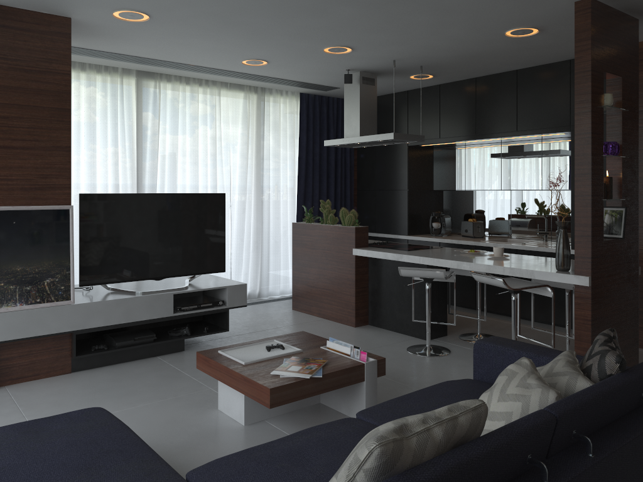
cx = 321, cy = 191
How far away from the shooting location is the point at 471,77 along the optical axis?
606cm

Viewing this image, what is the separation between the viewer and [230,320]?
561cm

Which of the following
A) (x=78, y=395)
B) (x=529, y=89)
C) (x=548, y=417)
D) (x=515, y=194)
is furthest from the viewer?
(x=515, y=194)

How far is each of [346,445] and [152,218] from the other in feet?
9.44

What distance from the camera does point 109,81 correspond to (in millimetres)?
5650

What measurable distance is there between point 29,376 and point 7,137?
64.7 inches

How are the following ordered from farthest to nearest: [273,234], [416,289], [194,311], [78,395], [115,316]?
1. [273,234]
2. [416,289]
3. [194,311]
4. [115,316]
5. [78,395]

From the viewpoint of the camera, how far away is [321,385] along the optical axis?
9.55 feet

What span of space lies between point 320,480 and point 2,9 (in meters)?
3.56

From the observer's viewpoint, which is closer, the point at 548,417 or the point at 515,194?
the point at 548,417

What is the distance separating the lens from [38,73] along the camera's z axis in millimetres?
3846

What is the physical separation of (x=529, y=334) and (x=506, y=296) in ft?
2.35

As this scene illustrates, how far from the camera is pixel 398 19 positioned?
4024 mm

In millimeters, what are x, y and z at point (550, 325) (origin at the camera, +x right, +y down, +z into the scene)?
(2229, 1305, 5402)

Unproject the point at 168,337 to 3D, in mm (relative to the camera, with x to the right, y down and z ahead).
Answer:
(-1226, 1175, 4449)

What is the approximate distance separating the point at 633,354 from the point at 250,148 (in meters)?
4.41

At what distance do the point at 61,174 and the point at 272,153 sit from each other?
3.20 m

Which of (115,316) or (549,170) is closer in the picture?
(115,316)

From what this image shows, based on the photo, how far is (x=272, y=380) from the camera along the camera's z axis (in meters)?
2.83

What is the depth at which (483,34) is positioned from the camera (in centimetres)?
440

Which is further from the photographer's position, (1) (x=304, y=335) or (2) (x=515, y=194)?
(2) (x=515, y=194)

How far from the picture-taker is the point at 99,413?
2.53 meters

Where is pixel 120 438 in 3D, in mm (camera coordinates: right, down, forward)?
(-810, 995, 2234)
